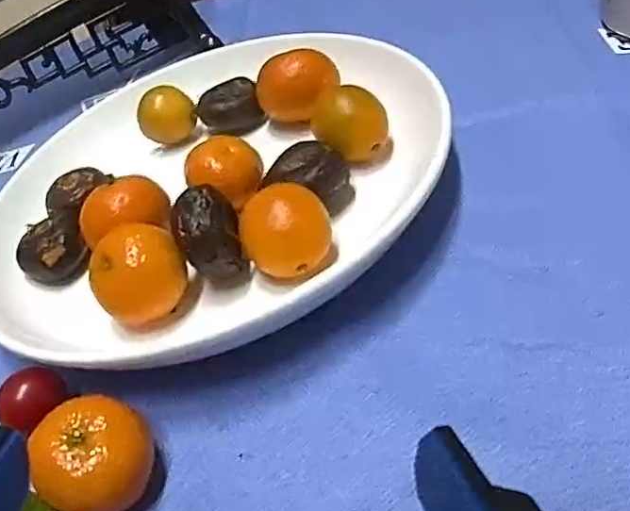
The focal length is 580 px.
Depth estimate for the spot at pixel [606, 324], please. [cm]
Around 18.6 centimeters.

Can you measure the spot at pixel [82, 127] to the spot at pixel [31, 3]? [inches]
My estimate is 38.8 inches.

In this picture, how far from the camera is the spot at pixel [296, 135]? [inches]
It's about 12.4 inches away.

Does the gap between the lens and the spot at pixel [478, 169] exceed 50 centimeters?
No

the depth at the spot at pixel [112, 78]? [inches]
18.9 inches or so.

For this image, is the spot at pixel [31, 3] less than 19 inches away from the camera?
No

